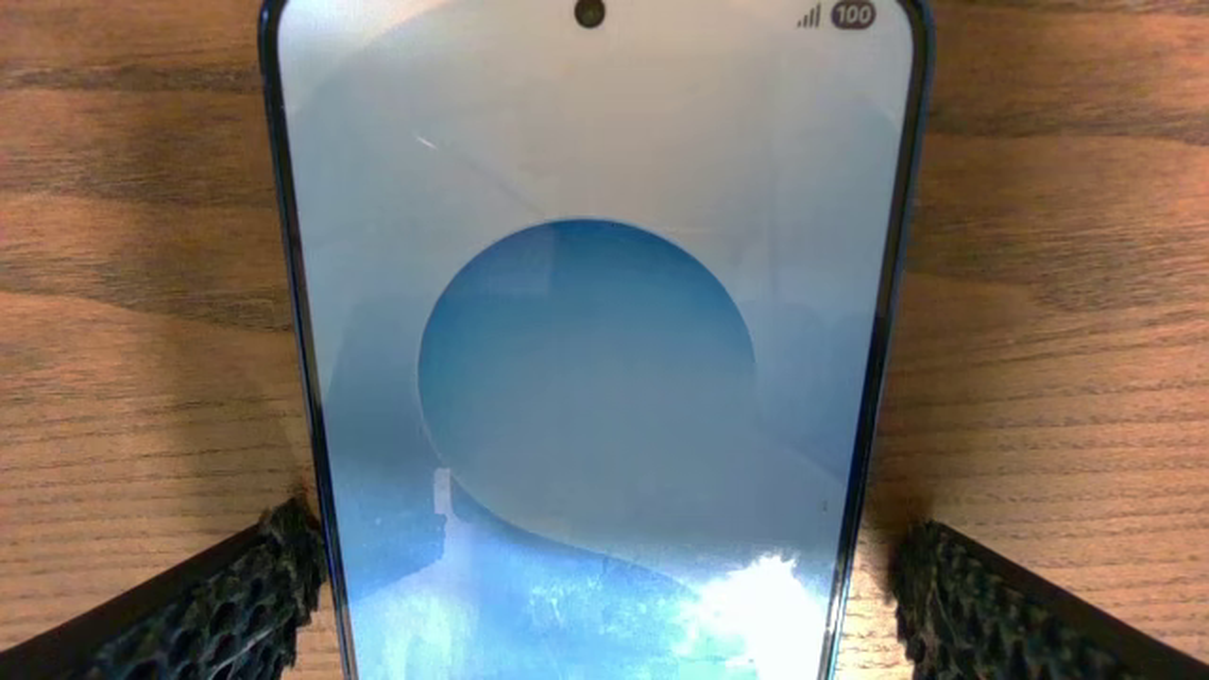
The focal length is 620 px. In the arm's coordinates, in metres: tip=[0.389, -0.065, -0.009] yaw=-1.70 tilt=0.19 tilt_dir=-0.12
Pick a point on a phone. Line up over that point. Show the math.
Phone: at (594, 178)
Going straight down, the gripper lands at: (602, 557)
Offset right in the image ~ -0.001 m
Offset up in the image ~ 0.056 m
Image right, in the arm's axes = (cos(yaw), sin(yaw)) = (cos(-1.70), sin(-1.70)) = (-0.129, -0.992)
Image up, in the arm's axes = (-sin(yaw), cos(yaw)) = (0.992, -0.129)
Move = offset right * image right + offset up * image up = -0.001 * (-0.129, -0.992) + 0.056 * (0.992, -0.129) = (0.056, -0.006) m
New position = tip + move = (0.389, -0.065) + (0.056, -0.006) = (0.445, -0.071) m
Distance to move = sqrt(0.056**2 + (-0.006)**2) = 0.056 m
Lined up before moving (within 0.02 m)? 0.056 >= 0.02, so no
